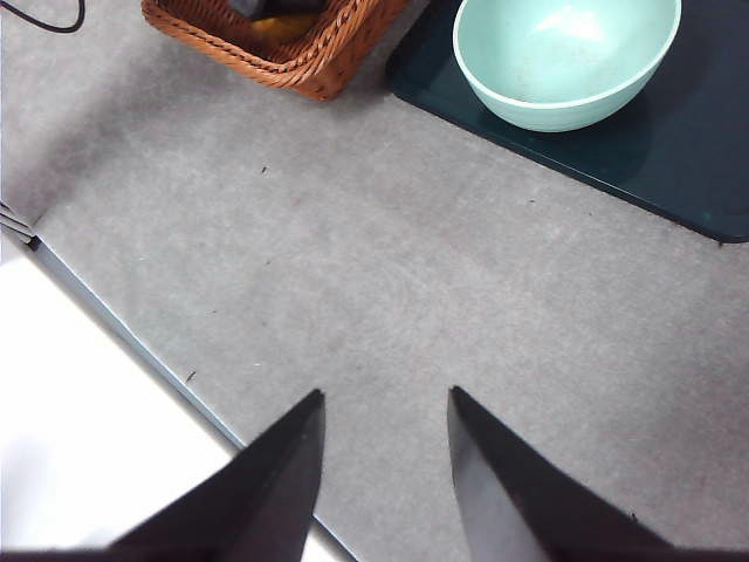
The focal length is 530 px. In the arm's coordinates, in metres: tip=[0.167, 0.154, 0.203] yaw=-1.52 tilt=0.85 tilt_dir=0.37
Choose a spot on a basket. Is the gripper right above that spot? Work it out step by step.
Basket: pixel (316, 64)
Where the gripper would land: (496, 468)
Offset right in the image ≈ -0.082 m
Offset up in the image ≈ 0.235 m
Image right, in the arm's axes = (cos(yaw), sin(yaw)) = (cos(-1.52), sin(-1.52)) = (0.051, -0.999)
Image up, in the arm's axes = (-sin(yaw), cos(yaw)) = (0.999, 0.051)
Move = offset right · image right + offset up · image up = -0.082 · (0.051, -0.999) + 0.235 · (0.999, 0.051) = (0.231, 0.094) m
New position = tip + move = (0.167, 0.154) + (0.231, 0.094) = (0.398, 0.248) m
Distance to move = √(0.231² + 0.094²) = 0.249 m
Lined up (within 0.02 m)? 0.249 ≥ 0.02, so no
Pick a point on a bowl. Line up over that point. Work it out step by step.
Bowl: pixel (555, 64)
Where the gripper would land: (496, 468)
Offset right in the image ≈ 0.061 m
Offset up in the image ≈ 0.248 m
Image right, in the arm's axes = (cos(yaw), sin(yaw)) = (cos(-1.52), sin(-1.52)) = (0.051, -0.999)
Image up, in the arm's axes = (-sin(yaw), cos(yaw)) = (0.999, 0.051)
Move = offset right · image right + offset up · image up = 0.061 · (0.051, -0.999) + 0.248 · (0.999, 0.051) = (0.251, -0.048) m
New position = tip + move = (0.167, 0.154) + (0.251, -0.048) = (0.418, 0.106) m
Distance to move = √(0.251² + (-0.048)²) = 0.256 m
Lined up to begin with (within 0.02 m)? 0.256 ≥ 0.02, so no
